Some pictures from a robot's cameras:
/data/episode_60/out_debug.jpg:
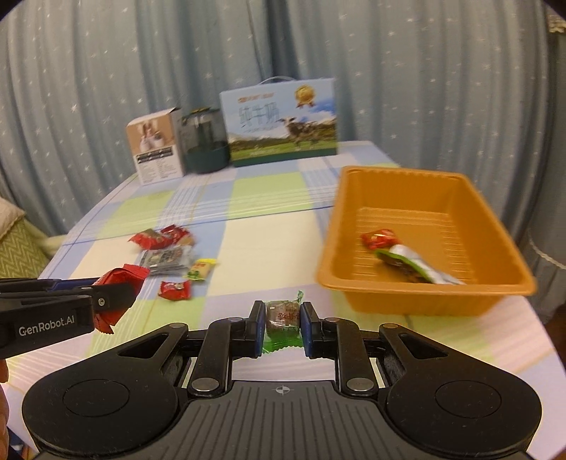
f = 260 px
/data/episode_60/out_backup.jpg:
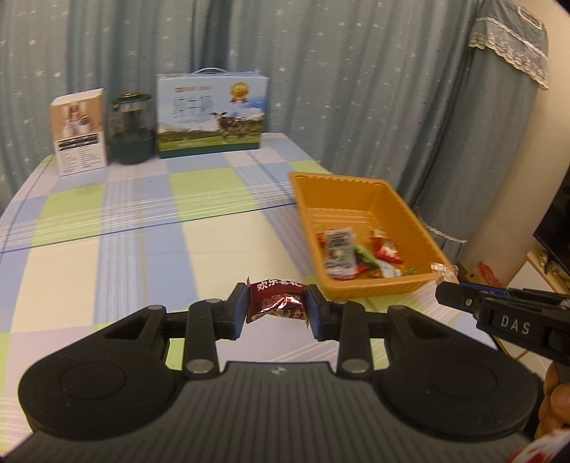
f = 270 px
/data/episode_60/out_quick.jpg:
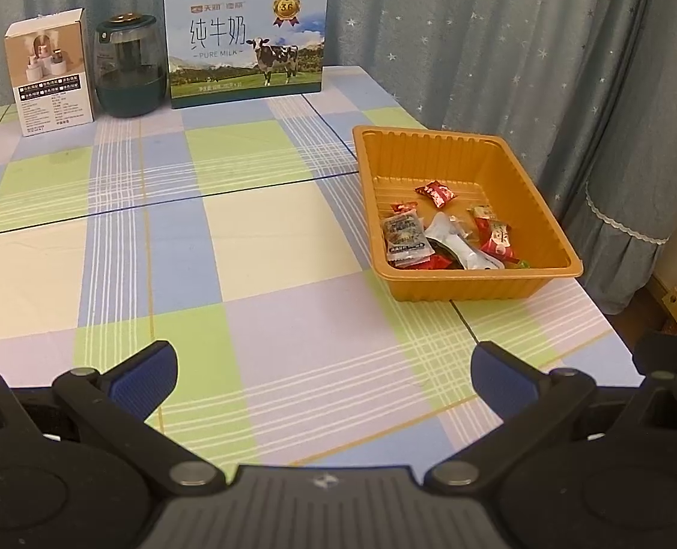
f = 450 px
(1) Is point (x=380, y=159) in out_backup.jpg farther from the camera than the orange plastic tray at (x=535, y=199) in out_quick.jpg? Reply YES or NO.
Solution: YES
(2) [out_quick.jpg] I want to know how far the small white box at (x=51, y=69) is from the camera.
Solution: about 21.5 inches
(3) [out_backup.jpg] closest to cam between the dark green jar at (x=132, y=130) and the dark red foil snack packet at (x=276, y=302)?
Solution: the dark red foil snack packet
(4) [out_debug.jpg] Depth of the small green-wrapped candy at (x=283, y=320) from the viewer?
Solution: about 5.0 inches
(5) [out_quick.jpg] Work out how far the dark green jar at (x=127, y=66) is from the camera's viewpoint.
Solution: about 23.8 inches
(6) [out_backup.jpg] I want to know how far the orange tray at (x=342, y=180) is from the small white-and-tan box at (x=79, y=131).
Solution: about 23.6 inches
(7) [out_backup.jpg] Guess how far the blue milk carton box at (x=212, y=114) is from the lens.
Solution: about 23.5 inches
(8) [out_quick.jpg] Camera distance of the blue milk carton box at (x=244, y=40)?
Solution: about 25.6 inches
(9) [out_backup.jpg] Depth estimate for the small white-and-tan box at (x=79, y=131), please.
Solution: about 18.1 inches
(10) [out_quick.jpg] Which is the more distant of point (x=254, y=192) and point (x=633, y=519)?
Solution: point (x=254, y=192)
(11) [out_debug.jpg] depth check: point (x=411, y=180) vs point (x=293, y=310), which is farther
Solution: point (x=411, y=180)
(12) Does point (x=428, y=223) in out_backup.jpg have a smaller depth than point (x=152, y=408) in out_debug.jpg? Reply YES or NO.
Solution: NO
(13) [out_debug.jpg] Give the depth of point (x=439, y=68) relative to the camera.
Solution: about 26.4 inches
